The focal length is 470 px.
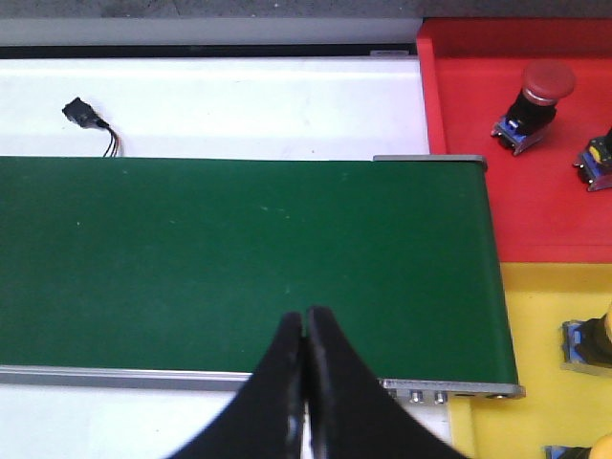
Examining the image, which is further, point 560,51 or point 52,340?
point 560,51

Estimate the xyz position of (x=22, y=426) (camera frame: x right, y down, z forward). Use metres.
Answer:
(-0.195, 0.141, 0.320)

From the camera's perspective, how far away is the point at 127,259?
12.11 inches

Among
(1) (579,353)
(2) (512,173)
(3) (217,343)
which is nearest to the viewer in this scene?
(3) (217,343)

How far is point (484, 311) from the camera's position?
0.914 feet

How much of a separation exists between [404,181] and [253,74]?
224 mm

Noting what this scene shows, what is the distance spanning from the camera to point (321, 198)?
32.0 centimetres

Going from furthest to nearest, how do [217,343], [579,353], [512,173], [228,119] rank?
[228,119]
[512,173]
[579,353]
[217,343]

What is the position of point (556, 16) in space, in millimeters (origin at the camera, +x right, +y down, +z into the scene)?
(214, -176, 409)

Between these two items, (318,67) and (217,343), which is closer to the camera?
(217,343)

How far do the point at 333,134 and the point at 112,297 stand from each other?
0.232m

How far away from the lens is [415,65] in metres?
0.463

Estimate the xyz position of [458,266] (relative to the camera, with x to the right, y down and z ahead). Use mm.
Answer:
(93, 29, 293)

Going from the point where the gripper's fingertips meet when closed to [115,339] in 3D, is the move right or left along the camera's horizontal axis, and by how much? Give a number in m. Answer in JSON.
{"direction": "left", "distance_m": 0.117}

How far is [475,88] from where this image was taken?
0.443 metres

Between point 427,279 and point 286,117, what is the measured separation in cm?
22.0

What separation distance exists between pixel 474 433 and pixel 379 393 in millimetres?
249

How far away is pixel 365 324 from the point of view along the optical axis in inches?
10.98

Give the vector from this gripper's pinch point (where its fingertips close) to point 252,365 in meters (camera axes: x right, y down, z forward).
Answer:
(-0.033, 0.052, 0.153)

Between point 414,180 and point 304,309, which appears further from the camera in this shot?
point 414,180

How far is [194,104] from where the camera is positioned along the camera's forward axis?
0.450m

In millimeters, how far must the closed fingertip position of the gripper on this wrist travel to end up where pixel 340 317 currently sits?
168

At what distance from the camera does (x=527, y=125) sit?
0.380 metres

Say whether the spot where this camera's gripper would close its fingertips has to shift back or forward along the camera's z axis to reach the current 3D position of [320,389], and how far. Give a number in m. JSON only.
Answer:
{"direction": "back", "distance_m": 0.038}

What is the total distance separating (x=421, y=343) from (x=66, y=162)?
0.913 ft

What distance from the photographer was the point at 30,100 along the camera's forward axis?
0.457m
